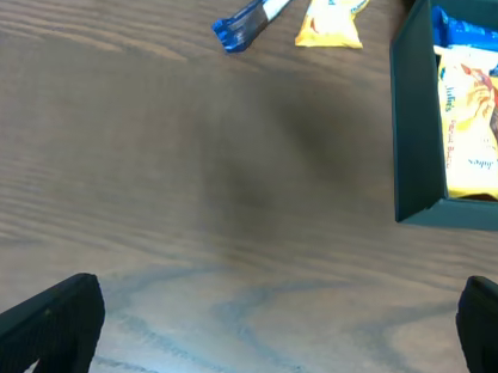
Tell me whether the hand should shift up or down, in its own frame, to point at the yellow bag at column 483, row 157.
down
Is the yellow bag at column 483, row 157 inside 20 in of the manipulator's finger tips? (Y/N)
Y
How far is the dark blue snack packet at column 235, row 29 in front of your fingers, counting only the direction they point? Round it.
about 30 cm
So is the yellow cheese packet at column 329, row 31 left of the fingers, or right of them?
right
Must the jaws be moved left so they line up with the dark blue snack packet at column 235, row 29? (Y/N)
Y
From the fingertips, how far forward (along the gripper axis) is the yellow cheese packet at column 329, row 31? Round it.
about 31 cm
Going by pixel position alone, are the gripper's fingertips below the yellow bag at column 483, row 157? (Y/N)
Y
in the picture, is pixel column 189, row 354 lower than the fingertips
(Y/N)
Y
